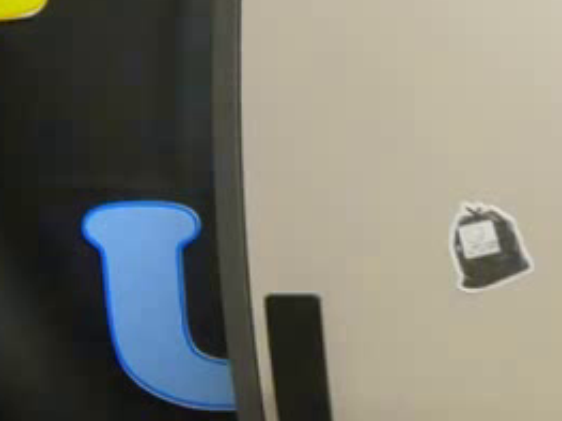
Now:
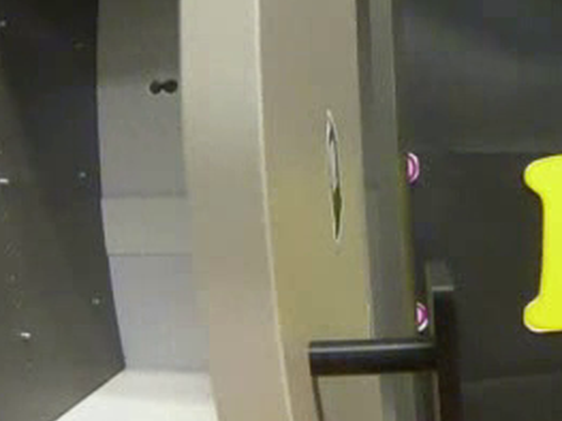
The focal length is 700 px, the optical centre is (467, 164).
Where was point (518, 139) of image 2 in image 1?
out of view
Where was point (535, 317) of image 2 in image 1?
out of view
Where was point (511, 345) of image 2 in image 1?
out of view
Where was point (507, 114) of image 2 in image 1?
out of view
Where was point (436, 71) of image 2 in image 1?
out of view
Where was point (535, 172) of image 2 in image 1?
out of view
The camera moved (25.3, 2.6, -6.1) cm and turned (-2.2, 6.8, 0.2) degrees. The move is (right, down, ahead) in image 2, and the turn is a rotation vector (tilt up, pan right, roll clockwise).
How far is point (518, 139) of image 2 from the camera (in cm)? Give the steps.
In image 1: out of view, so can't triangulate
Estimated depth ≈ 105.0 cm
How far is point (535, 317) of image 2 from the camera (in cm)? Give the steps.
In image 1: out of view, so can't triangulate
Estimated depth ≈ 106.7 cm
